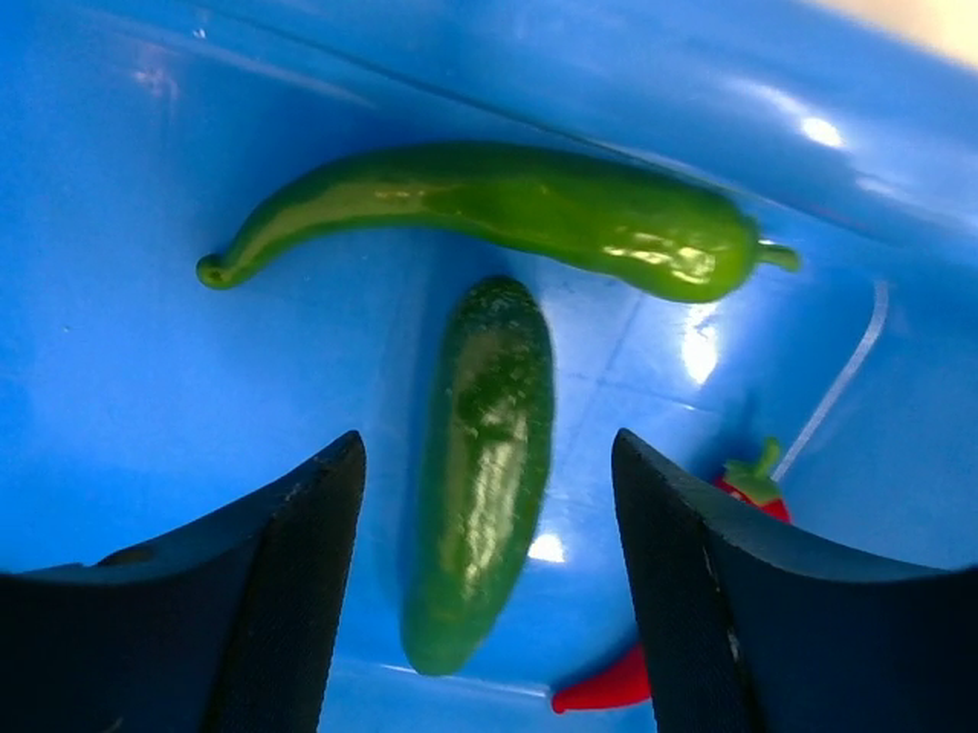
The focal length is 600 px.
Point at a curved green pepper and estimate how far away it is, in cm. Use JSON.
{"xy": [505, 206], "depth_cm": 15.9}
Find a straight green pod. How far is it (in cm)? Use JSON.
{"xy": [482, 460], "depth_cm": 17.9}
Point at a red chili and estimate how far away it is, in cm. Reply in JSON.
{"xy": [612, 689], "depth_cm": 27.9}
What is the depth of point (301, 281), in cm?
19.1
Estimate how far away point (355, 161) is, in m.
0.163
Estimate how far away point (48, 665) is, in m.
0.049
